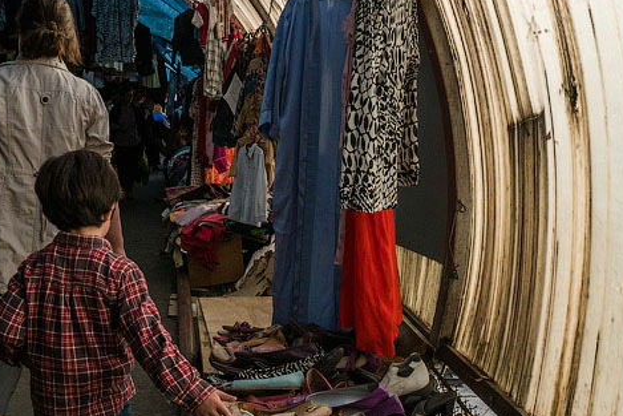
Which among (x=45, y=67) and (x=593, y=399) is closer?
(x=593, y=399)

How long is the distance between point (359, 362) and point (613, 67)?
1.88 metres

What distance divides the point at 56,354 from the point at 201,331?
2.83 m

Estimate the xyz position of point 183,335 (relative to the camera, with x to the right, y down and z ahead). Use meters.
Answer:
(-1.08, 1.08, 7.64)

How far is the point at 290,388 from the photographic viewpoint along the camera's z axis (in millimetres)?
4257

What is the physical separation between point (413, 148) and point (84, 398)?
2.11m

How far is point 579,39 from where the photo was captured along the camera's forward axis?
354cm

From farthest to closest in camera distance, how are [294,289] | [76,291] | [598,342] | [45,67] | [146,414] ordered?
1. [146,414]
2. [294,289]
3. [45,67]
4. [598,342]
5. [76,291]

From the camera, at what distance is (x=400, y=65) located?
14.0ft

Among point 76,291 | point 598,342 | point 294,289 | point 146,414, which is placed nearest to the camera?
point 76,291

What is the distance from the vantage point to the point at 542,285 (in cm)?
399

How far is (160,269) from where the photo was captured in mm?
11079

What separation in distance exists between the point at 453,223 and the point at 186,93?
10.9 metres

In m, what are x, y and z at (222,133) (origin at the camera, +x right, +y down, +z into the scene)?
(-0.86, -0.70, 8.78)

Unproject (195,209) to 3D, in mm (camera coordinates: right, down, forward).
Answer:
(-1239, 20, 9735)

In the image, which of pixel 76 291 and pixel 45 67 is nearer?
pixel 76 291

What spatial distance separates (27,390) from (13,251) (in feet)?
7.10

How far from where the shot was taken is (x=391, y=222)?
440 cm

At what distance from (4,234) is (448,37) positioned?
2416mm

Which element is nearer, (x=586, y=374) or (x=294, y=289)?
(x=586, y=374)

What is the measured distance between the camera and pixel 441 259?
5.30 metres

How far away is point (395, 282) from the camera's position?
4.44 m

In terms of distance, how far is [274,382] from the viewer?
4251mm
